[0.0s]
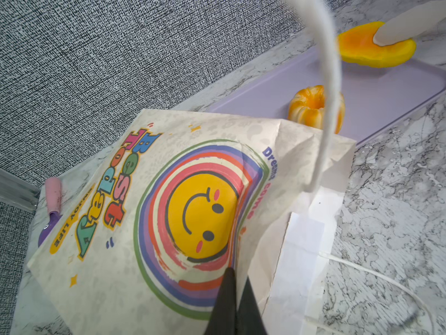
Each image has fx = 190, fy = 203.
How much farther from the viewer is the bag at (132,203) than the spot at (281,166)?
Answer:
3.9 centimetres.
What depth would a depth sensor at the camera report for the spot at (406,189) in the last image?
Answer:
22.3 centimetres.
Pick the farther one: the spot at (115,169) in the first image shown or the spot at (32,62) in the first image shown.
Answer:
The spot at (32,62) in the first image shown.
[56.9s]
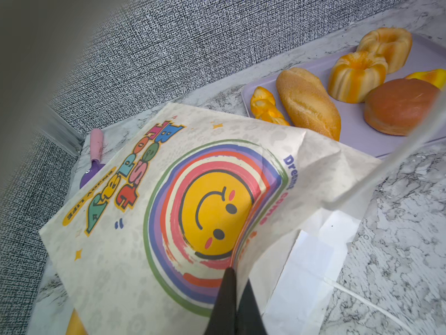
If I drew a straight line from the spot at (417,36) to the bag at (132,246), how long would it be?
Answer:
62.8 centimetres.
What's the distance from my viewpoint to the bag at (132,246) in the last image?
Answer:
15.0 centimetres.
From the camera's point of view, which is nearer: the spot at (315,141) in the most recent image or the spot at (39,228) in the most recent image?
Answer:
The spot at (315,141) in the most recent image.
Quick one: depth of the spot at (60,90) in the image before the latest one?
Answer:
42.4 centimetres.
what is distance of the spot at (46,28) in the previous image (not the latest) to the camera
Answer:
36.8 centimetres.
